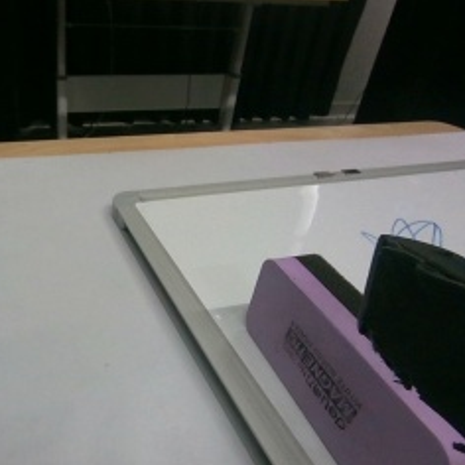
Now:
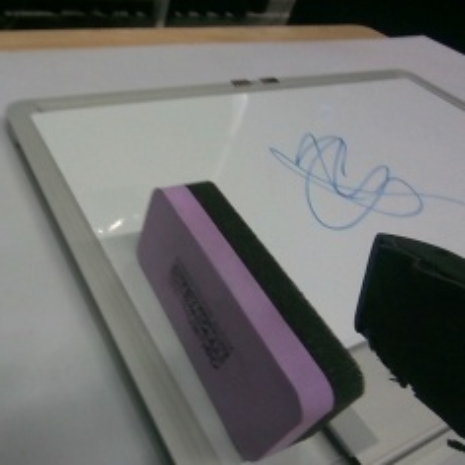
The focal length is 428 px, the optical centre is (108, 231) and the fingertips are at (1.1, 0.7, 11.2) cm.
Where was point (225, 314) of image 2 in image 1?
[350, 371]
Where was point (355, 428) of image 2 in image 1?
out of view
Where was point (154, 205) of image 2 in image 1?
[265, 275]
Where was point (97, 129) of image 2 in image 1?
[194, 215]
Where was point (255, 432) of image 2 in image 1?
out of view
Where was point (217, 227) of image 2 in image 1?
[331, 292]
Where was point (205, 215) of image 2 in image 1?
[318, 282]
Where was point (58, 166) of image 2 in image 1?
[163, 246]
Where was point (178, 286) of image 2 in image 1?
[294, 350]
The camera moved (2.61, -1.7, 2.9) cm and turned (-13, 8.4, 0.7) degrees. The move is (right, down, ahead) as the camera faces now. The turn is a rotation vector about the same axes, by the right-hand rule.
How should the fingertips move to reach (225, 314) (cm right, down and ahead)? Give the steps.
Same point in image 1: (350, 371)
Lens distortion: small
With the camera's turn undone = (350, 371) rotated by (13, -8.4, -0.7) degrees = (266, 261)
Disparity in y = 261 − 314 = -53 px
Pixels from centre = 261 − 231 = 30 px
Depth = (focal length × move down − pixels from centre × move ahead) / disparity = (428 × (-1.7) − 30 × 2.9) / (-53) = (-727.6 − 87) / (-53) = -814.6 / (-53) = 15.4 cm
Right of the camera = (x − centre x) × depth / focal length = (225 − 108) × 15.4 / 428 = 4.2 cm
Down from the camera = (y − centre y) × depth / focal length = (314 − 231) × 15.4 / 428 = 3.0 cm
Offset = (right, down, depth) − fingertips = (4.2, 3.0, 15.4) − (1.1, 0.7, 11.2) = (3.1, 2.3, 4.2) cm
Is that point where the fingertips would close? no
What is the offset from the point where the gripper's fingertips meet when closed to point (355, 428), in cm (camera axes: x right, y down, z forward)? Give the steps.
Same point in image 1: out of view, so can't triangulate
Depth by eye ≈ 17.5 cm
Right of the camera = (x − centre x) × depth / focal length = (355 − 108) × 17.5 / 428 = 10.1 cm
Down from the camera = (y − centre y) × depth / focal length = (428 − 231) × 17.5 / 428 = 8.1 cm
Offset = (right, down, depth) − fingertips = (10.1, 8.1, 17.5) − (1.1, 0.7, 11.2) = (9.0, 7.4, 6.3) cm
Is that point where the fingertips would close? no
